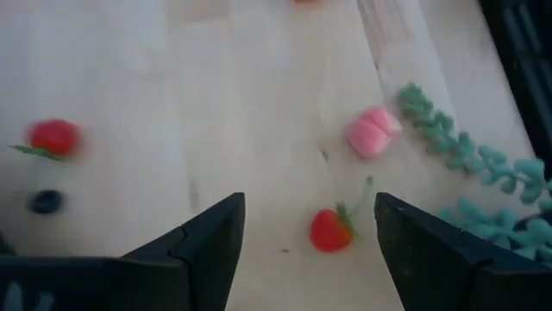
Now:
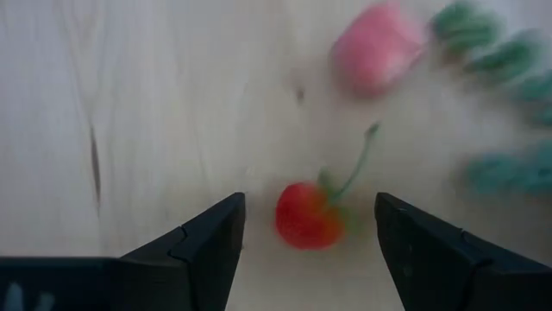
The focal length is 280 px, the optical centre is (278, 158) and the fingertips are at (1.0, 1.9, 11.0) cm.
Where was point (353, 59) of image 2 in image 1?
[358, 136]
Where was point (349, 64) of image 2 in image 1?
[356, 139]
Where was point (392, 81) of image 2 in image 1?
[381, 151]
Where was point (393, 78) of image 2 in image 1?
[382, 149]
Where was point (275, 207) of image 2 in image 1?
[310, 224]
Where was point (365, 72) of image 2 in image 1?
[365, 144]
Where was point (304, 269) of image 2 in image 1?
[327, 267]
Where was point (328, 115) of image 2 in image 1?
[342, 168]
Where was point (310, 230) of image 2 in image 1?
[333, 238]
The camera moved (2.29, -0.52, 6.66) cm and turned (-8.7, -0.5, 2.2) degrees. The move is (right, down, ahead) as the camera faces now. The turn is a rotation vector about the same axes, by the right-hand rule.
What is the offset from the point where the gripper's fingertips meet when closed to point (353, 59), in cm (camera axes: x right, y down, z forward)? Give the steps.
Match in image 1: (358, 136)
Lens distortion: small
Without the rotation = (358, 136) rotated by (8.7, 0.5, -2.2) degrees = (361, 89)
Parallax in y = 89 - 59 = 30 px
Pixels from centre = 89 - 158 = -69 px
Depth = (focal length · move down - pixels from centre · move ahead) / parallax = (280 · (-0.52) - (-69) · 6.66) / 30 = (-145.6 - (-459.54)) / 30 = 313.94 / 30 = 10.5 cm
Right of the camera = (x - centre x) · depth / focal length = (353 - 278) · 10.5 / 280 = 2.8 cm
Down from the camera = (y - centre y) · depth / focal length = (59 - 158) · 10.5 / 280 = -3.7 cm
Offset = (right, down, depth) - fingertips = (2.8, -3.7, 10.5) - (1.0, 1.9, 11.0) = (1.8, -5.6, -0.5) cm
Between the fingers? no
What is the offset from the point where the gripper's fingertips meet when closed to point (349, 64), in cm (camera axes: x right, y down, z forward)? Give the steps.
Match in image 1: (356, 139)
Lens distortion: small
Without the rotation = (356, 139) rotated by (8.7, 0.5, -2.2) degrees = (359, 92)
Parallax in y = 92 - 64 = 28 px
Pixels from centre = 92 - 158 = -66 px
Depth = (focal length · move down - pixels from centre · move ahead) / parallax = (280 · (-0.52) - (-66) · 6.66) / 28 = (-145.6 - (-439.56)) / 28 = 293.96 / 28 = 10.5 cm
Right of the camera = (x - centre x) · depth / focal length = (349 - 278) · 10.5 / 280 = 2.7 cm
Down from the camera = (y - centre y) · depth / focal length = (64 - 158) · 10.5 / 280 = -3.5 cm
Offset = (right, down, depth) - fingertips = (2.7, -3.5, 10.5) - (1.0, 1.9, 11.0) = (1.7, -5.4, -0.5) cm
Between the fingers? no
